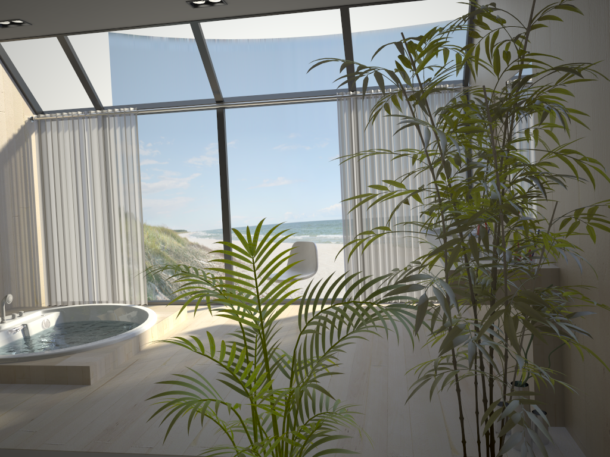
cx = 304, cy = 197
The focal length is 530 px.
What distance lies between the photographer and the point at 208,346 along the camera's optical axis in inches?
161

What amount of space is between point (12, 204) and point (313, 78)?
11308 mm

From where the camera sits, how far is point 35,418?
116 inches

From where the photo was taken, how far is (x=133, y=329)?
4.10m

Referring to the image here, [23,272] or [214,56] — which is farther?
[214,56]

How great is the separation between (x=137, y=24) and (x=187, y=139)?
415 inches

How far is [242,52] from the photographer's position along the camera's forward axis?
1552 centimetres

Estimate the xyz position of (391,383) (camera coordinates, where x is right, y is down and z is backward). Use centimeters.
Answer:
(52, 113, -319)

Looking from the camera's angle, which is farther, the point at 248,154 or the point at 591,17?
the point at 248,154

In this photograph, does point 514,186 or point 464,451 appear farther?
point 514,186

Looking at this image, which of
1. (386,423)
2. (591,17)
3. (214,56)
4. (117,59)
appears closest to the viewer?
(591,17)

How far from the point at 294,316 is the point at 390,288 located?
344 centimetres

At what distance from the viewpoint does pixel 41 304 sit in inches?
225

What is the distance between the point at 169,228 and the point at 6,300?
418 inches

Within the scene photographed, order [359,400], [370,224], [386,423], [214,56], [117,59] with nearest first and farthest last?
[386,423] < [359,400] < [370,224] < [117,59] < [214,56]

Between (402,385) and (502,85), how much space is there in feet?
6.85

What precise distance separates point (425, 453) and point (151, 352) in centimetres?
238

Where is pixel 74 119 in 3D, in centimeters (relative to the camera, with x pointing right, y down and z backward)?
(-244, -82, -560)

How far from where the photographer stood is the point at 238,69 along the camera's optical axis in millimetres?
15514

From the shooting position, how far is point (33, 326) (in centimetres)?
465

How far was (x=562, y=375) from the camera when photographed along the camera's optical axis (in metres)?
2.54

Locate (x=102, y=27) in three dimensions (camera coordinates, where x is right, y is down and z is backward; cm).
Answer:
(-186, -156, -486)

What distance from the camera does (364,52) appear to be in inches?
603
